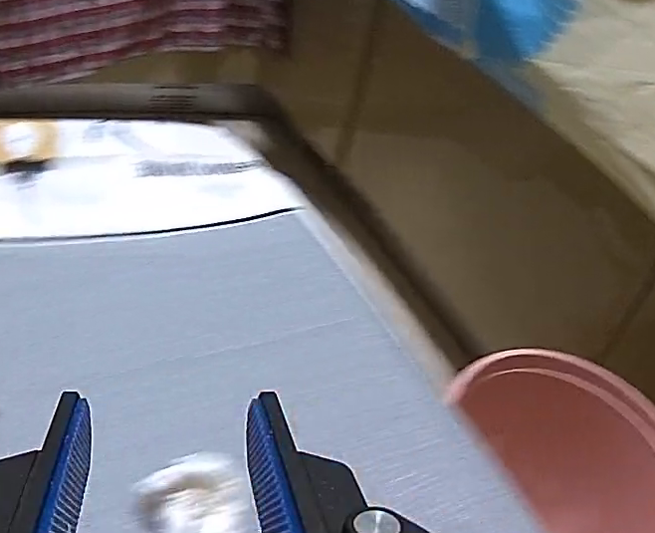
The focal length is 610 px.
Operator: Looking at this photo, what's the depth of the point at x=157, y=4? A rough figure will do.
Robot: The depth is 109 centimetres.
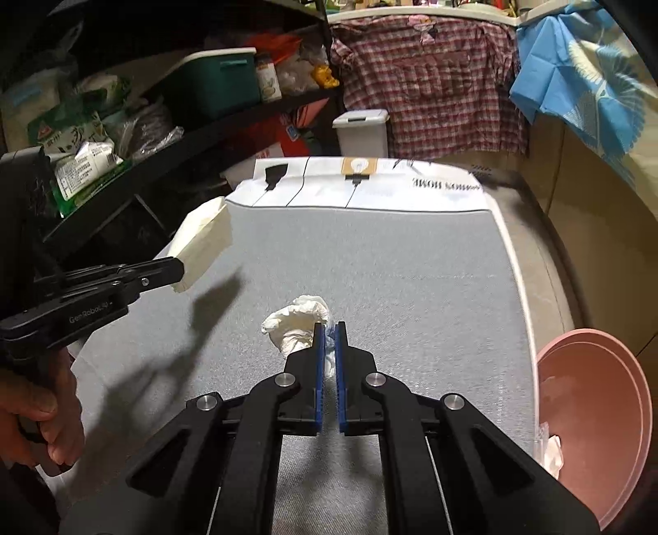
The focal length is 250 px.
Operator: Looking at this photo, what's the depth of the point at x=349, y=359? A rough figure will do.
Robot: The depth is 9 centimetres.
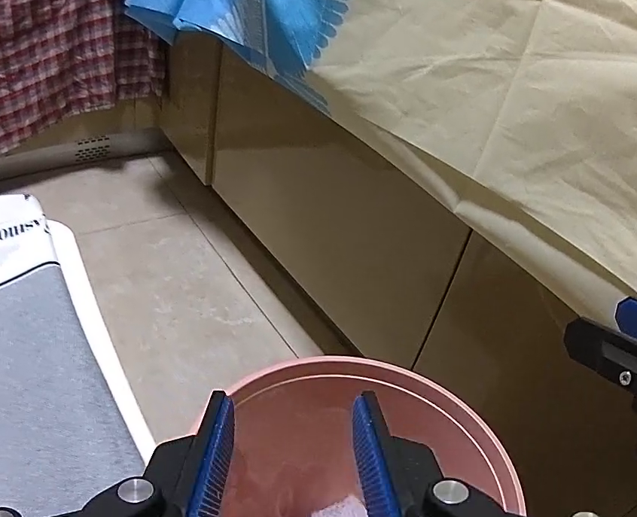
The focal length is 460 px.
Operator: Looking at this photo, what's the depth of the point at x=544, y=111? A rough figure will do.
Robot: The depth is 28 centimetres.
